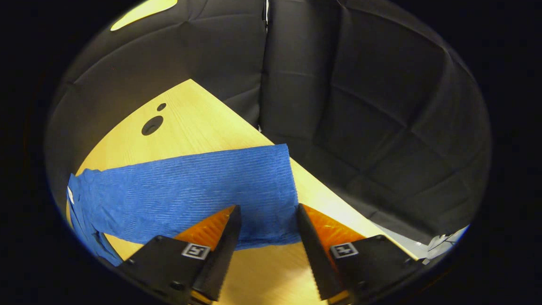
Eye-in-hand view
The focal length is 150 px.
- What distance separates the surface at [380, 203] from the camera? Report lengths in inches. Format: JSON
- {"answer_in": 22.9}
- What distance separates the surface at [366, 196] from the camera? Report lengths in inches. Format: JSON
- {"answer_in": 24.5}
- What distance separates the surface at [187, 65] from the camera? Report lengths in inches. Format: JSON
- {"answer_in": 11.8}
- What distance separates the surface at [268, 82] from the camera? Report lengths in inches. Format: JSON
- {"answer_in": 21.7}
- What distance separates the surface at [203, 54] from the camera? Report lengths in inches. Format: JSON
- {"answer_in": 12.1}
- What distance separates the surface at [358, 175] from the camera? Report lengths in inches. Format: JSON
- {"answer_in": 23.4}
